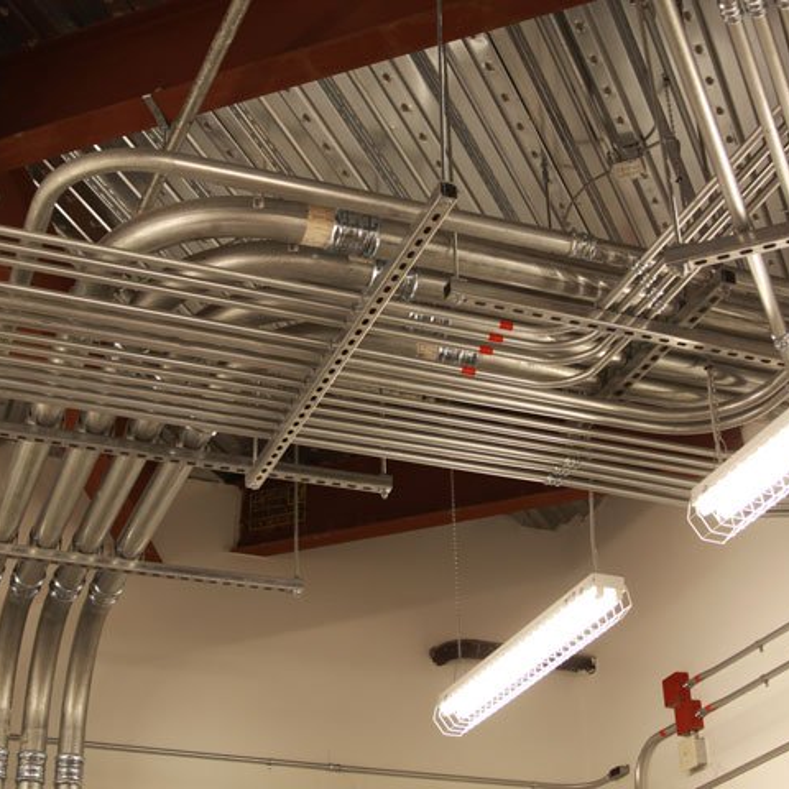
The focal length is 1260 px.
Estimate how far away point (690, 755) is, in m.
5.62
